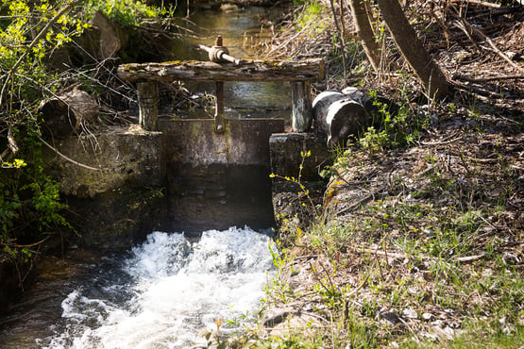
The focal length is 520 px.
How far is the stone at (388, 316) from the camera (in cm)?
330.3
